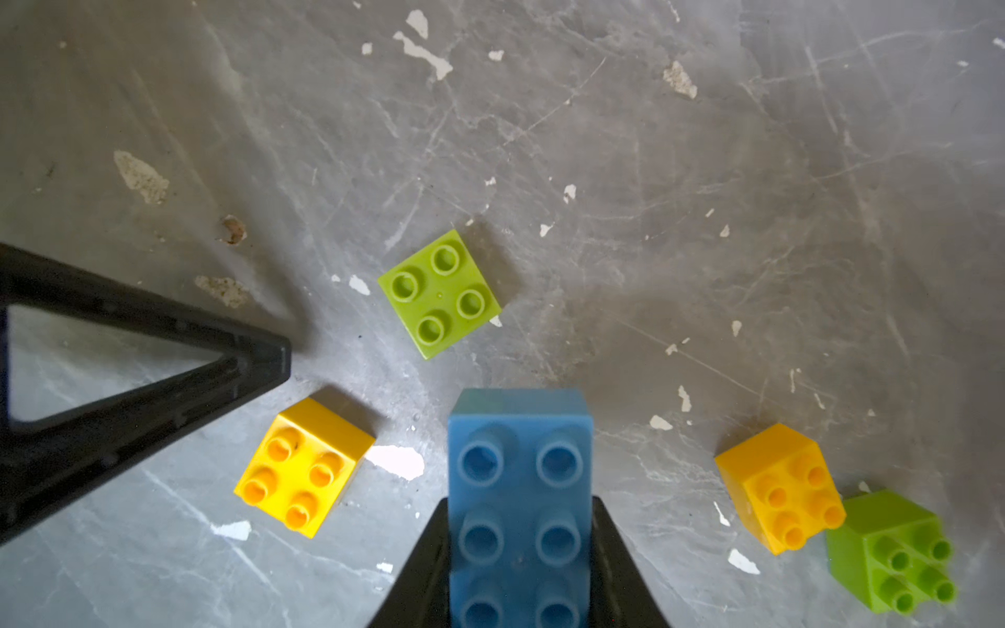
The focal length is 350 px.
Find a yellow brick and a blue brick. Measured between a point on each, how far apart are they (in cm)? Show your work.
Yellow brick: at (312, 448), depth ≈ 12.5 cm
Blue brick: at (518, 435), depth ≈ 7.8 cm
Difference in the image plane ≈ 7.6 cm
Depth difference = 12.5 - 7.8 = 4.7 cm
Straight-line distance = sqrt(difference in the image plane^2 + depth difference^2) = sqrt(7.6^2 + 4.7^2) = 8.9 cm
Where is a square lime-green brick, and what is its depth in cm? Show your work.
Position in the image: (441, 297)
Edges: (415, 253), (465, 335)
Apparent span = sqrt((465 - 415)^2 + (335 - 253)^2) = 96 px
Real span ≈ 3.2 cm
Distance from the camera = focal length * real span / apparent span = 350 * 3.2 / 96 = 11.7 cm
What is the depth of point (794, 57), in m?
0.143
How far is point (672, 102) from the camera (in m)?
0.142
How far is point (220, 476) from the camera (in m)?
0.143
